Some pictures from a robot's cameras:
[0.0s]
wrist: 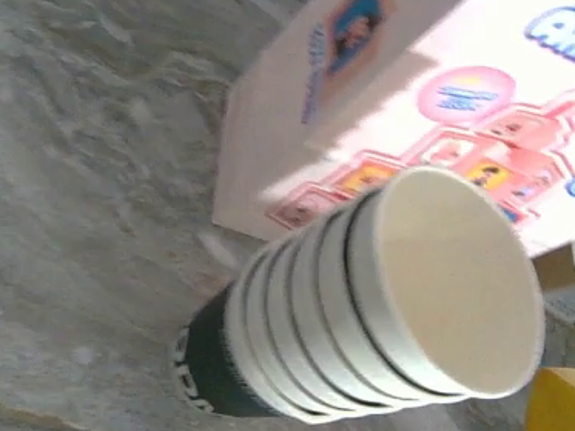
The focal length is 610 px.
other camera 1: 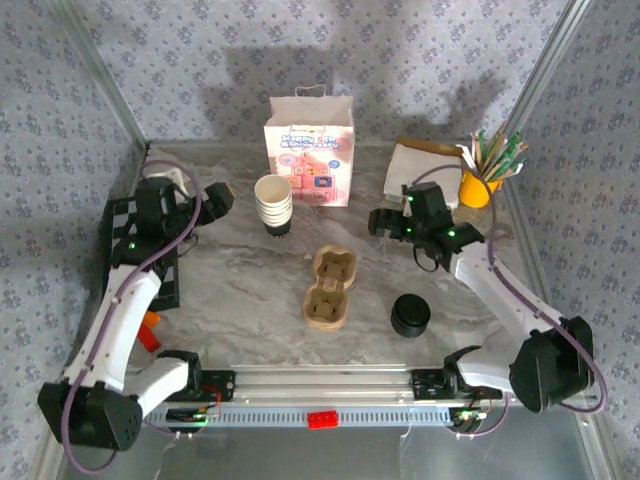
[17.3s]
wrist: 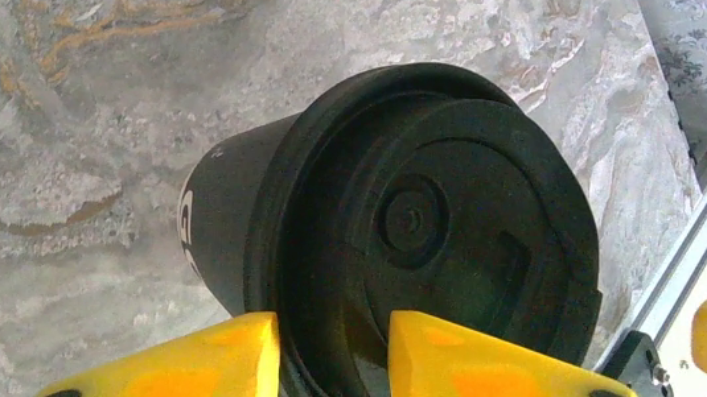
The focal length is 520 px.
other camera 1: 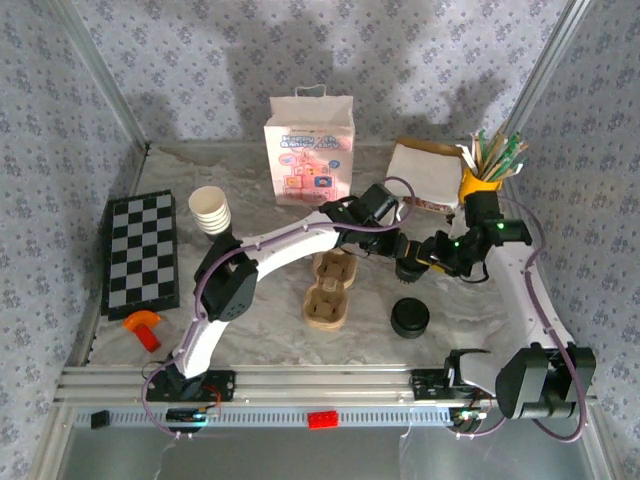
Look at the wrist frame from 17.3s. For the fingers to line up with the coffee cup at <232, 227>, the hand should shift 21 millimeters to the left.
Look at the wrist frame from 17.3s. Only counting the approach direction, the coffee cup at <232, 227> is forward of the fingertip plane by 25 millimeters.
